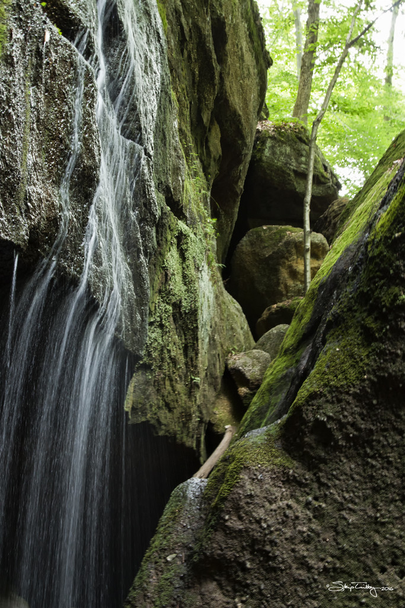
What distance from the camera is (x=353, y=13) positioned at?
10.8 meters

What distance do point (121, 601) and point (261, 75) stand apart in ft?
41.7

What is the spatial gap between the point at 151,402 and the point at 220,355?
270cm

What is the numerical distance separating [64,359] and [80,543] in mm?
3101

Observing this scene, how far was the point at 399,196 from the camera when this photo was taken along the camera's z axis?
3084 mm

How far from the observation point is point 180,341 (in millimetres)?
6816

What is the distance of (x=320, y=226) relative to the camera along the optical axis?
1320cm

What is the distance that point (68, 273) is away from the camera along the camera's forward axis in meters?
3.76

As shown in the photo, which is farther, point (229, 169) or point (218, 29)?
point (229, 169)

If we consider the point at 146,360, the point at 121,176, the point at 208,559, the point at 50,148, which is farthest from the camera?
the point at 146,360

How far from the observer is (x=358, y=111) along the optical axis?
44.3 ft

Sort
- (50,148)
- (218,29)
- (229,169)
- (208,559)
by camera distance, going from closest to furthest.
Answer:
1. (208,559)
2. (50,148)
3. (218,29)
4. (229,169)

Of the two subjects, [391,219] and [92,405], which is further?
[92,405]

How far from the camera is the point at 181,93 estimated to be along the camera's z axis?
7547 millimetres

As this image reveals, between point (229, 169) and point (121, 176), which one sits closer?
point (121, 176)

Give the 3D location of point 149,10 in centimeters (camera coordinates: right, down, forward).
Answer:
(-73, -405, 556)

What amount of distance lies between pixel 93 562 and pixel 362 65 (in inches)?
543

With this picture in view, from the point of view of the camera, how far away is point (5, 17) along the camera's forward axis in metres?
3.20

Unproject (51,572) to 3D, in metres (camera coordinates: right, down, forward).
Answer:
(-2.01, 3.58, 5.39)

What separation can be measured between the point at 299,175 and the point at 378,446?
11.9m

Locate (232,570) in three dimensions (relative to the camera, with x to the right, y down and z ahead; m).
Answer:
(0.20, 1.76, 2.67)

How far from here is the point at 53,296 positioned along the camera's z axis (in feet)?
12.7

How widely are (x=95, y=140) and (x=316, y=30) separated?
35.9ft
